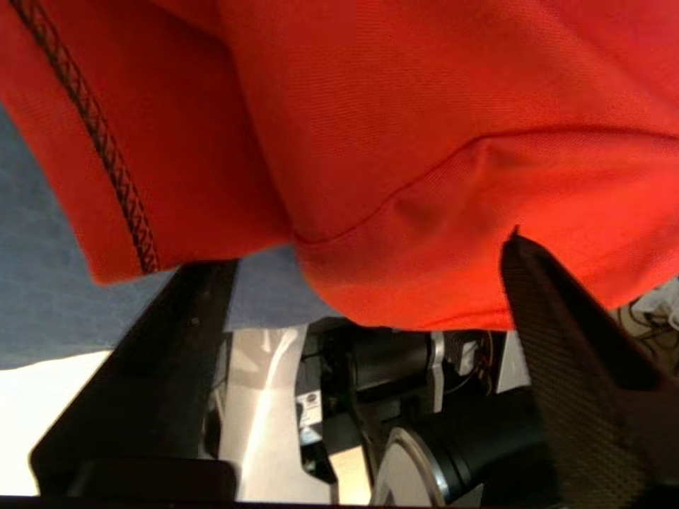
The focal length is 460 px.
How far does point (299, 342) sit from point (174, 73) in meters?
0.471

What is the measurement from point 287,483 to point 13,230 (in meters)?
0.632

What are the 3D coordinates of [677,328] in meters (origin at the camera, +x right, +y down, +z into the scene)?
(0.821, 0.180, 1.118)

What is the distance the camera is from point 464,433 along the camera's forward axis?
0.444 metres

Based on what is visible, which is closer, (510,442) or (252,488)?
(510,442)

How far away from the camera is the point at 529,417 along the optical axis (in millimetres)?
464

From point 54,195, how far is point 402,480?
445mm

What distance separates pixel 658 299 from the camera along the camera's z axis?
1.068 metres

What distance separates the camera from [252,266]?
14.7 cm

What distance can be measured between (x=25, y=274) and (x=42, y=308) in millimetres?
16

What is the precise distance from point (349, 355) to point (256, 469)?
19.7cm

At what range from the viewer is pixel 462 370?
2.273 ft

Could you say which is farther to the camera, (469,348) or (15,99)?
(469,348)

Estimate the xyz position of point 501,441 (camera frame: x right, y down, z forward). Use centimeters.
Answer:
(15.5, 18.0, 44.0)

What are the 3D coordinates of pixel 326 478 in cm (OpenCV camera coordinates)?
(-2.1, 34.0, 68.8)

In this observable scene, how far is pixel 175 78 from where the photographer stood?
0.101 m

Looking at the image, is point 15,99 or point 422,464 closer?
point 15,99

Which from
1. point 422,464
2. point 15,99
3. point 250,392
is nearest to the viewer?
point 15,99

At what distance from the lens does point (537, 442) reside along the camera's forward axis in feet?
1.454

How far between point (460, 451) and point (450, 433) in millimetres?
19

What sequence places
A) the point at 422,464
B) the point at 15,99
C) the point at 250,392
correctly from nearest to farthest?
the point at 15,99 < the point at 422,464 < the point at 250,392

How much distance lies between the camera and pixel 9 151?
9.6 cm

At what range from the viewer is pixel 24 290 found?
122 mm
